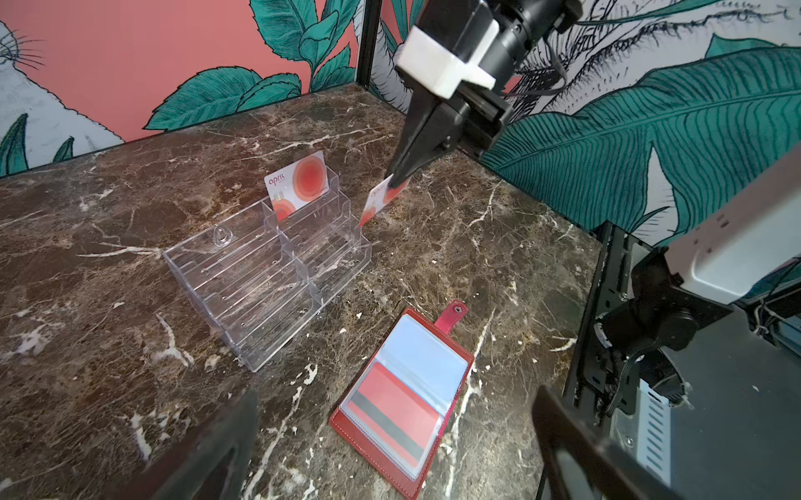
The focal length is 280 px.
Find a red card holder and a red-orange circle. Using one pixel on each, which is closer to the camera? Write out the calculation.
Red card holder: at (385, 384), depth ≈ 30.7 cm
Red-orange circle: at (310, 171), depth ≈ 34.8 cm
Comparison: 30.7 < 34.8
Answer: red card holder
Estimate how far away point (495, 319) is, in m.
0.406
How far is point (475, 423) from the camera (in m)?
0.315
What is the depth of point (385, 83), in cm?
80.3
